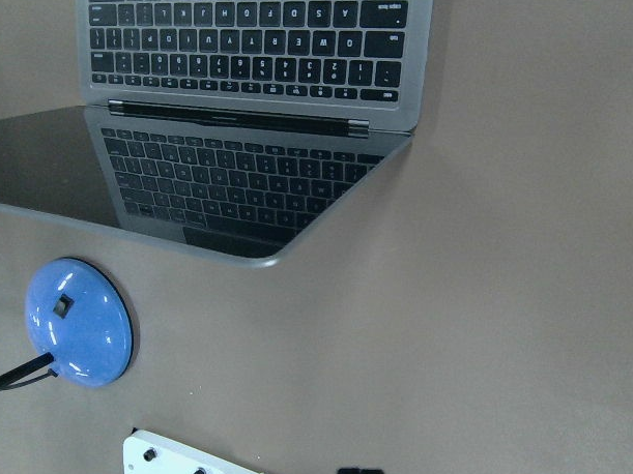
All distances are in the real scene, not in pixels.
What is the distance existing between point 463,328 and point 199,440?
291 millimetres

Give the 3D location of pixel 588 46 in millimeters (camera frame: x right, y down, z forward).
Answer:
(159, -112, 278)

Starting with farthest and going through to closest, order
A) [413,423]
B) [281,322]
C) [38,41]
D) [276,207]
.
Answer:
[38,41] > [281,322] > [413,423] > [276,207]

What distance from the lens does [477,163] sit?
31.6 cm

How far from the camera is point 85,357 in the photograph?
0.49 m

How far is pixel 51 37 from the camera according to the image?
0.44m

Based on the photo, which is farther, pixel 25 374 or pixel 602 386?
pixel 25 374

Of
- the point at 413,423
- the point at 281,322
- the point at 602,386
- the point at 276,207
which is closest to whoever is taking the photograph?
the point at 276,207

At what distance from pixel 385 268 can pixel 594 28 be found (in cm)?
19.9

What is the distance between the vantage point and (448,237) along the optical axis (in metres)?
0.33

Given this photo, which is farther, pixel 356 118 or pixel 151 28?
pixel 151 28

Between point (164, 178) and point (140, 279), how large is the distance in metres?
0.26

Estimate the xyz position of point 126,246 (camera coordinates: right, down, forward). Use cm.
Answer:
(-18.0, 0.9, 45.7)

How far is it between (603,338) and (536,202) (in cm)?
9.9

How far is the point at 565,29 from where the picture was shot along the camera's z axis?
0.28m

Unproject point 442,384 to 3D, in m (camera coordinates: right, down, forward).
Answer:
(0.095, 0.111, 0.360)

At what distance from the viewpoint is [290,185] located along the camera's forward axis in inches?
8.59

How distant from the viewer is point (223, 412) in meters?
0.46

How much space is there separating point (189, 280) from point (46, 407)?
289 millimetres

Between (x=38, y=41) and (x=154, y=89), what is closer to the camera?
(x=154, y=89)

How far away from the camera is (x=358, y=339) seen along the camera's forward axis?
1.246ft

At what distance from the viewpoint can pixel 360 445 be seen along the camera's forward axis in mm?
402

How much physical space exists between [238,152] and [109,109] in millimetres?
200
